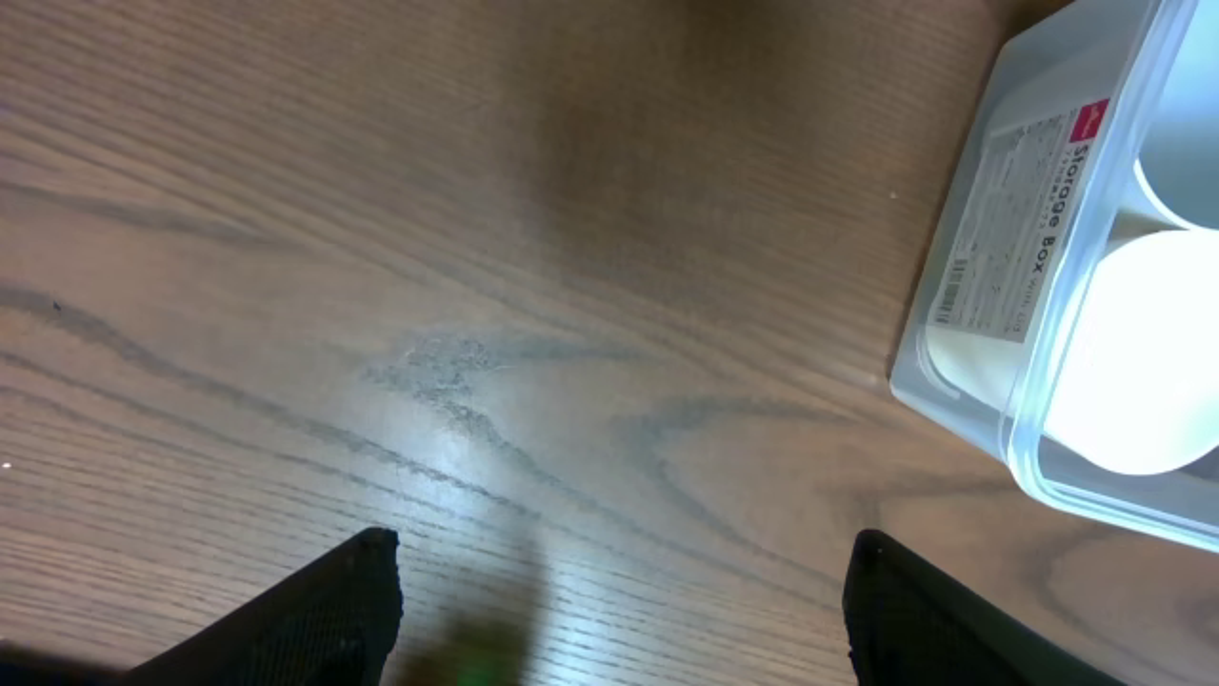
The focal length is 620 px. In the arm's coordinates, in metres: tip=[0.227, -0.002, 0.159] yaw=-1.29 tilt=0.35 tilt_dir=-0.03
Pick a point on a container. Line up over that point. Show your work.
Container: pixel (1052, 383)
Going straight down, the gripper lands at: (573, 376)
Offset right in the picture ≈ 0.135 m
Offset up in the picture ≈ 0.014 m
Picture right, in the arm's axes = (cos(yaw), sin(yaw)) = (cos(-1.29), sin(-1.29)) = (0.277, -0.961)
Picture up, in the arm's axes = (-sin(yaw), cos(yaw)) = (0.961, 0.277)
Move = offset right × picture right + offset up × picture up = 0.135 × (0.277, -0.961) + 0.014 × (0.961, 0.277) = (0.051, -0.126) m
Goal = tip + move = (0.227, -0.002) + (0.051, -0.126) = (0.278, -0.128) m
Length of the move = √(0.051² + (-0.126)²) = 0.136 m
Lined up before the move (within 0.02 m)? 0.136 ≥ 0.02, so no
